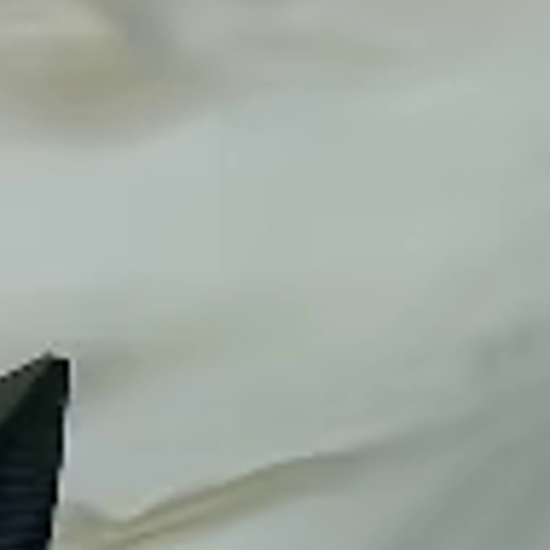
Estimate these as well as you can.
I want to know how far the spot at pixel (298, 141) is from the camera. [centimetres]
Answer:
That's 25 centimetres.
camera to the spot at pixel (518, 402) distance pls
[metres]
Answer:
The camera is 0.35 metres from the spot at pixel (518, 402).
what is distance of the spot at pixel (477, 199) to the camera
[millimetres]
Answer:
278 millimetres.
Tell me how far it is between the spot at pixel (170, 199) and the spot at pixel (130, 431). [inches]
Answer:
My estimate is 3 inches.
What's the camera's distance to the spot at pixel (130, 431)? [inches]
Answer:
That's 12 inches.
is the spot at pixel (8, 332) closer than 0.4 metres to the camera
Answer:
Yes
